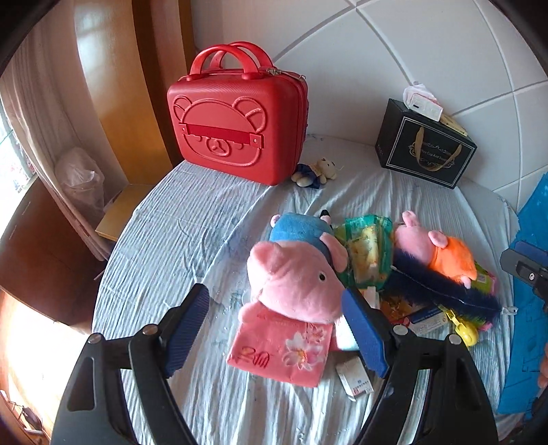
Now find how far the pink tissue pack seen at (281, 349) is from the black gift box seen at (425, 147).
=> 55.3 centimetres
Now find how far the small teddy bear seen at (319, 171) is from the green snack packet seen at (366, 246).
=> 22.8 centimetres
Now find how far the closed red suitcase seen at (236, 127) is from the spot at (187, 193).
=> 19.2 centimetres
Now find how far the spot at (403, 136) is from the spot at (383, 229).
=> 29.5 centimetres
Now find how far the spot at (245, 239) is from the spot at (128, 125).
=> 58.0 centimetres
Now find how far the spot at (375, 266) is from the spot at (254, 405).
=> 25.4 centimetres
